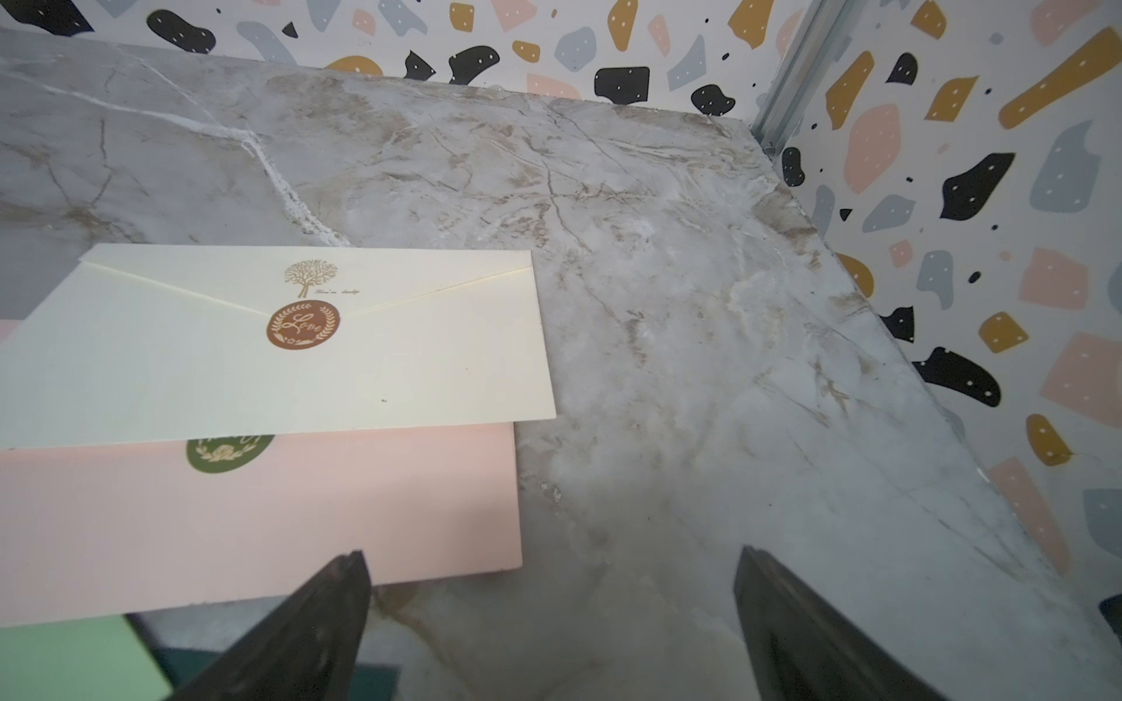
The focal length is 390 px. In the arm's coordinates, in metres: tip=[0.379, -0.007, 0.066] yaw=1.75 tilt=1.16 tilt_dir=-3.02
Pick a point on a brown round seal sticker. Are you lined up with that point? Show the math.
Brown round seal sticker: at (305, 322)
Where the gripper would land if lowered straight down: (535, 608)
Offset right in the image ≈ -0.113 m
Offset up in the image ≈ 0.103 m
Image right, in the arm's axes = (cos(yaw), sin(yaw)) = (cos(1.75), sin(1.75)) = (-0.178, 0.984)
Image up, in the arm's axes = (-sin(yaw), cos(yaw)) = (-0.984, -0.178)
Move = offset right · image right + offset up · image up = -0.113 · (-0.178, 0.984) + 0.103 · (-0.984, -0.178) = (-0.081, -0.130) m
New position = tip + move = (0.379, -0.007) + (-0.081, -0.130) = (0.298, -0.137) m
Length of the move = √((-0.081)² + (-0.130)²) = 0.153 m
Lined up (within 0.02 m)? 0.153 ≥ 0.02, so no
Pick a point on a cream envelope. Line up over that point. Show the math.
Cream envelope: at (177, 342)
Where the gripper would land if lowered straight down: (535, 608)
Offset right in the image ≈ -0.160 m
Offset up in the image ≈ 0.086 m
Image right, in the arm's axes = (cos(yaw), sin(yaw)) = (cos(1.75), sin(1.75)) = (-0.178, 0.984)
Image up, in the arm's axes = (-sin(yaw), cos(yaw)) = (-0.984, -0.178)
Move = offset right · image right + offset up · image up = -0.160 · (-0.178, 0.984) + 0.086 · (-0.984, -0.178) = (-0.056, -0.173) m
New position = tip + move = (0.379, -0.007) + (-0.056, -0.173) = (0.323, -0.180) m
Length of the move = √((-0.056)² + (-0.173)²) = 0.182 m
Lined up already (within 0.02 m)? 0.182 ≥ 0.02, so no
